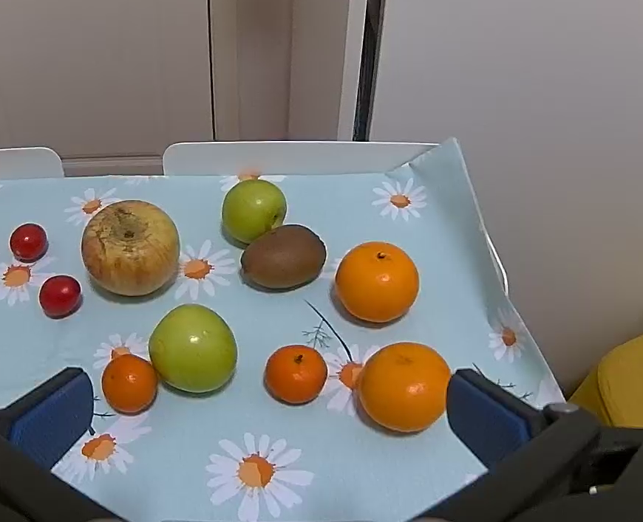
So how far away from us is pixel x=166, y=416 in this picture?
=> About 341 mm from the camera.
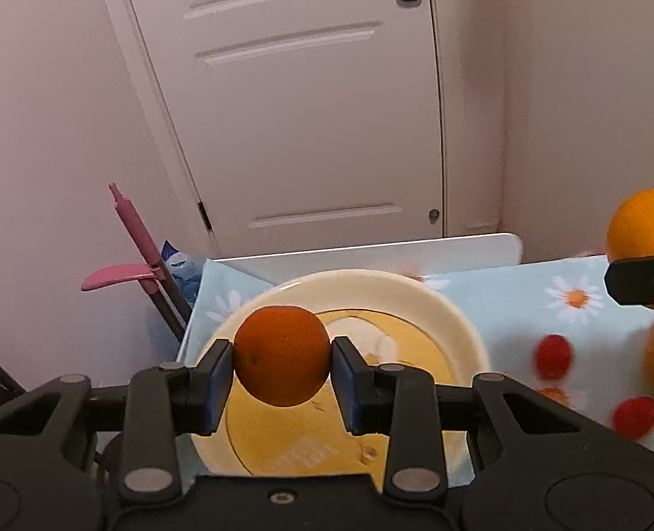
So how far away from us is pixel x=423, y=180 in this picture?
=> About 1353 mm from the camera.
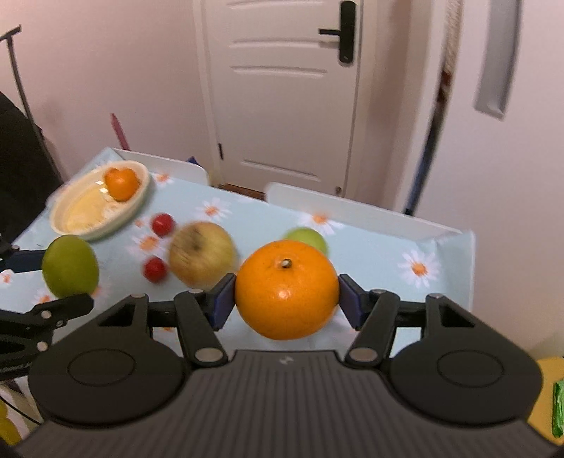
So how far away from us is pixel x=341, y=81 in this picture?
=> About 1018 mm from the camera.
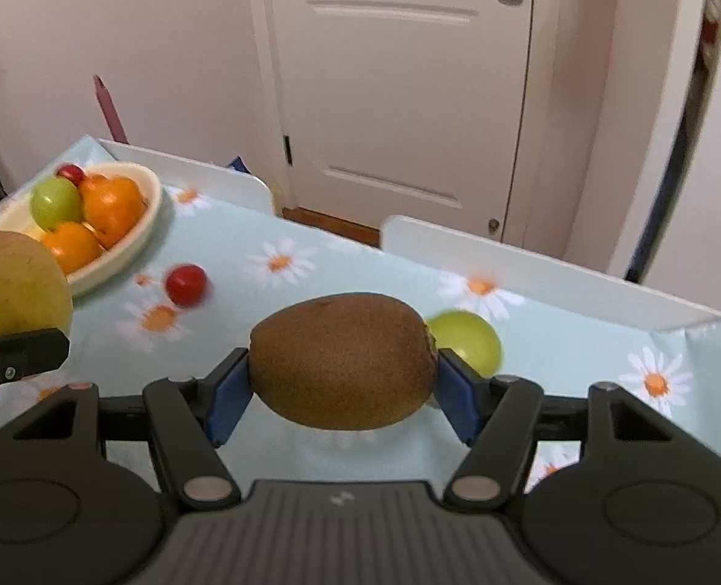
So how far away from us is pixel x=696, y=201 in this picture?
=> About 275 mm from the camera.
